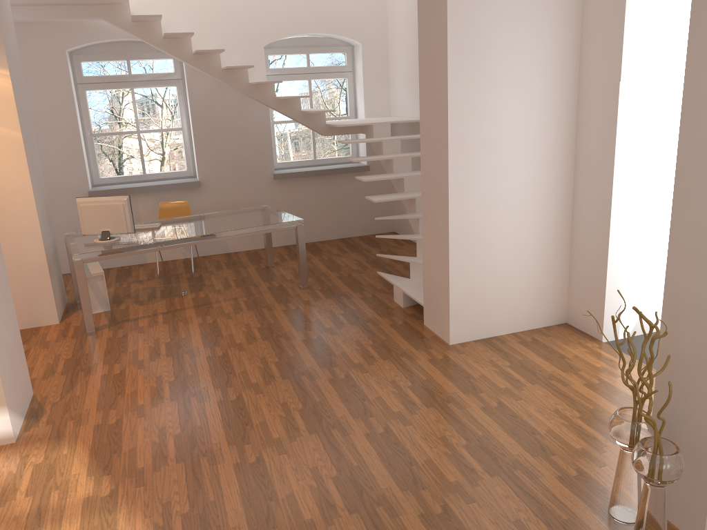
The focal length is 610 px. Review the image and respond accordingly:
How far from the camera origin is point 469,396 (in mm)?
4145

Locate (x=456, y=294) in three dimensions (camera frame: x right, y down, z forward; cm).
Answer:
(82, 23, 487)

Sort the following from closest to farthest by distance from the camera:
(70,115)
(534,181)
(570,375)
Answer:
(570,375) < (534,181) < (70,115)

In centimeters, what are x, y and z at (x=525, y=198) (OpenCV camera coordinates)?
(136, -53, 485)

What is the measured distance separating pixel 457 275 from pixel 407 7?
164 inches

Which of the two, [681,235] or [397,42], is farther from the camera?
[397,42]

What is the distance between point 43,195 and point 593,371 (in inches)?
207

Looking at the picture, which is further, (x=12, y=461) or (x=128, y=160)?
(x=128, y=160)

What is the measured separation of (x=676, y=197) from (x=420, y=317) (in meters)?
3.17

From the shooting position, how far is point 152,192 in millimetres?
7714

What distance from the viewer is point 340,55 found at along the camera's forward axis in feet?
33.2

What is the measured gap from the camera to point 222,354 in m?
5.02

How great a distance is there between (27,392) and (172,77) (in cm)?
473

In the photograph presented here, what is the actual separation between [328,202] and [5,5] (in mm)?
4344

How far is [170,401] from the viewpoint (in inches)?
169

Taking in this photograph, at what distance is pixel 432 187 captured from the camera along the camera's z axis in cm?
488

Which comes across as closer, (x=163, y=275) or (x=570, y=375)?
(x=570, y=375)

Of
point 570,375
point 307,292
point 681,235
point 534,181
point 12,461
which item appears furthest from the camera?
point 307,292

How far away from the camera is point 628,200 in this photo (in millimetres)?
4614

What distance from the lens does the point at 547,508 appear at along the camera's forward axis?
3026 millimetres

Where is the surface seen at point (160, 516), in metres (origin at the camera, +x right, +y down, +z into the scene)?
(-0.98, 1.28, 3.12)

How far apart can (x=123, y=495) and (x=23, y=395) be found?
1431 millimetres

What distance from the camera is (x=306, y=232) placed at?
27.8ft
